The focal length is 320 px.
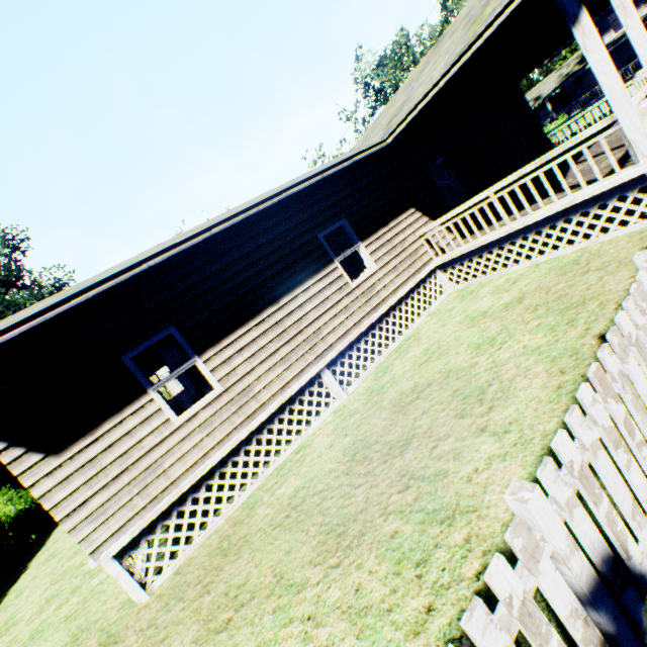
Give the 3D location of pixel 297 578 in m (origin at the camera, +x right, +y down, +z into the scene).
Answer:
(-0.30, 2.97, 3.76)

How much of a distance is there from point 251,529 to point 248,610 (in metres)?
1.50

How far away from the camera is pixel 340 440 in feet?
19.8

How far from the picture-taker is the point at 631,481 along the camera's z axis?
6.32 ft

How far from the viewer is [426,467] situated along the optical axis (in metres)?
4.04

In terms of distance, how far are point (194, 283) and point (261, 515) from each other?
4484mm

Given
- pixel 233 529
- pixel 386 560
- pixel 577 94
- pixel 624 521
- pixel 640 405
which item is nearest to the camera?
pixel 640 405

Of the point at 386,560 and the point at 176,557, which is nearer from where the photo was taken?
the point at 386,560

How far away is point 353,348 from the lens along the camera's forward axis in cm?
809

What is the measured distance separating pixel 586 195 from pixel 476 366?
4.06 meters

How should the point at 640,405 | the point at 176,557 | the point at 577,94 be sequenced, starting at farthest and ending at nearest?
the point at 577,94, the point at 176,557, the point at 640,405

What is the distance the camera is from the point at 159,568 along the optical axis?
6035 mm

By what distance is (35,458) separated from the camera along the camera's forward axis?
5062 mm

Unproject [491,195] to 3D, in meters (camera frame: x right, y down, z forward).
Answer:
(3.91, -2.97, 7.52)

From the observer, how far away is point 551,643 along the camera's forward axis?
4.62ft

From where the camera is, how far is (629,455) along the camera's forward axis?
76.8 inches

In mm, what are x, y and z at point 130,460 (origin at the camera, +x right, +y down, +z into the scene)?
(-3332, 2370, 5598)

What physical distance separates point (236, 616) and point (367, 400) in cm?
401

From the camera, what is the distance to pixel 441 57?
789 cm

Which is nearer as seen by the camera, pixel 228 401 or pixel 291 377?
pixel 228 401

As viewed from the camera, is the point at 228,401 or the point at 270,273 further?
the point at 270,273

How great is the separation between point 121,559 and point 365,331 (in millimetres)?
6508

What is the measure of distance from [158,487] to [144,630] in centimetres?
188
